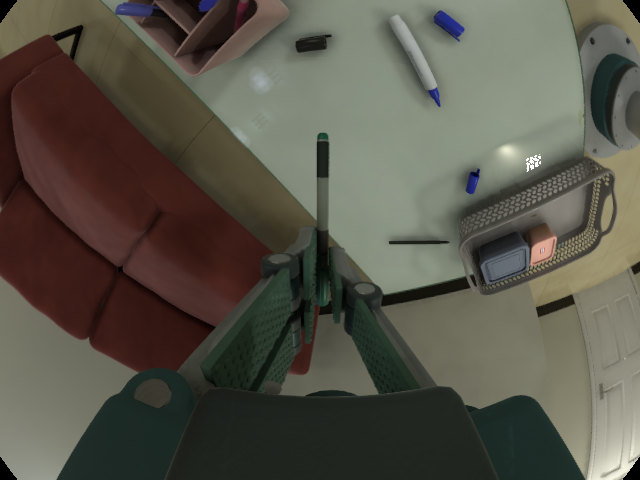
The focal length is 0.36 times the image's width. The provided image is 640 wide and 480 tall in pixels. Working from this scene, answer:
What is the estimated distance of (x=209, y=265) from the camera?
27.49 inches

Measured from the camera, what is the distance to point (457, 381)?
86.3 centimetres

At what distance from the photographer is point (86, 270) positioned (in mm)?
682

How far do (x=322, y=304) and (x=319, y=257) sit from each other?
0.045 m

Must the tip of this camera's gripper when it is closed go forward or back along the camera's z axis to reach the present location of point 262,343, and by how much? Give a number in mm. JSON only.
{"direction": "back", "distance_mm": 94}

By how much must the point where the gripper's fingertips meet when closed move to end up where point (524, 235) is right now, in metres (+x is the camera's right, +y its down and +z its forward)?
(0.429, -0.034, 0.183)

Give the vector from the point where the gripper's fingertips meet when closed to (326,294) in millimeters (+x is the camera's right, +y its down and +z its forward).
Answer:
(4, 22, 20)

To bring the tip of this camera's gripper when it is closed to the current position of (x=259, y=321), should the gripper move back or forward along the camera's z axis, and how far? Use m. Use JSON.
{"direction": "back", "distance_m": 0.096}

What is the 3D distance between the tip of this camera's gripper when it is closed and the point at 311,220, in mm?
884

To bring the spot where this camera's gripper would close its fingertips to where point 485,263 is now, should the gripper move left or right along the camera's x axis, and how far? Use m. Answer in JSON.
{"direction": "right", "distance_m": 0.325}

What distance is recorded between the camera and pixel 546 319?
4.316 ft

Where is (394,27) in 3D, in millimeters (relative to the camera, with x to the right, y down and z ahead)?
(78, -222, 162)

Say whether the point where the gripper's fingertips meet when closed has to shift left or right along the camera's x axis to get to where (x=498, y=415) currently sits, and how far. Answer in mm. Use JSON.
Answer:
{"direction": "right", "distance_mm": 36}

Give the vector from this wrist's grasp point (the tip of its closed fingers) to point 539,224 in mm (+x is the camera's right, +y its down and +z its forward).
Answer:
(448, -56, 152)

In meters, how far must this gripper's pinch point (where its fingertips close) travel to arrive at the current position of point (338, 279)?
0.040

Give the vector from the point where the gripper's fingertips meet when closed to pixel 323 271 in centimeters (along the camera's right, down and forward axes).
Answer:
(0.1, 0.1, 1.2)

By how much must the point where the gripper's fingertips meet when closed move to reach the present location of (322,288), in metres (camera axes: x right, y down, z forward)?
(0.000, 0.016, 0.016)

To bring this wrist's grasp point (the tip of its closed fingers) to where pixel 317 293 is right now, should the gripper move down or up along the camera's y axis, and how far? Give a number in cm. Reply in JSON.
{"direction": "down", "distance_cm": 2.0}
